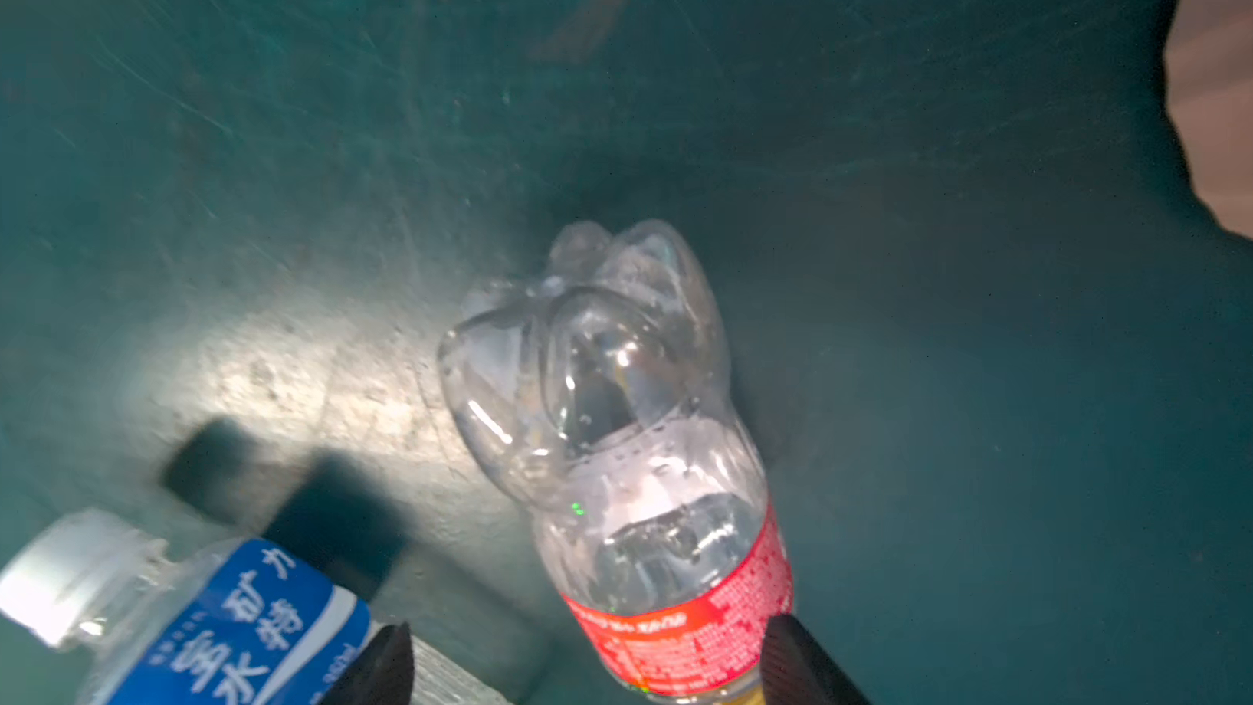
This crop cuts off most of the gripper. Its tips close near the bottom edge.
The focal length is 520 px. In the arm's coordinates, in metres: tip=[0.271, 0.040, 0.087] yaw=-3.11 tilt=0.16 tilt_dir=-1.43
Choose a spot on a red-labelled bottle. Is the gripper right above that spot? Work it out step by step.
Red-labelled bottle: at (627, 489)
Spot straight below the gripper: (590, 586)
Error right in the picture ≈ 0.007 m
Error up in the picture ≈ 0.024 m
Picture right, in the arm's axes = (cos(yaw), sin(yaw)) = (cos(-3.11), sin(-3.11)) = (-1.000, -0.032)
Picture up, in the arm's axes = (-sin(yaw), cos(yaw)) = (0.032, -1.000)
Move = error right · picture right + error up · picture up = 0.007 · (-1.000, -0.032) + 0.024 · (0.032, -1.000) = (-0.006, -0.024) m
Target = tip + move = (0.271, 0.040) + (-0.006, -0.024) = (0.265, 0.016) m
Distance to move = √((-0.006)² + (-0.024)²) = 0.025 m
Lined up (within 0.02 m)? 0.025 ≥ 0.02, so no
